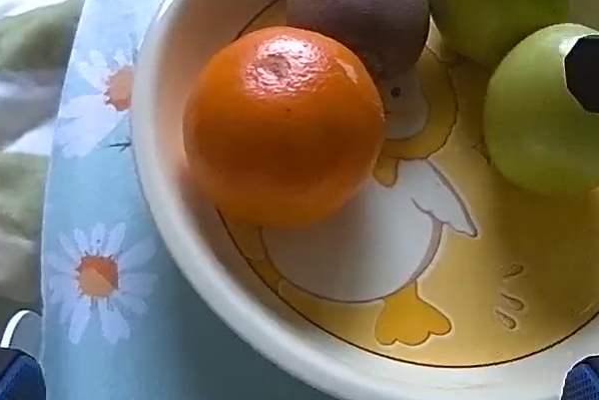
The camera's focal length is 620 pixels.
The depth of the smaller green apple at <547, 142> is 17.1 centimetres.
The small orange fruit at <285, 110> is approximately 5.4 centimetres in width.
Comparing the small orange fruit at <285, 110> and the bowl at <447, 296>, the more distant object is the bowl.
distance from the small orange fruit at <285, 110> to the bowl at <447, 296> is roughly 7.7 centimetres
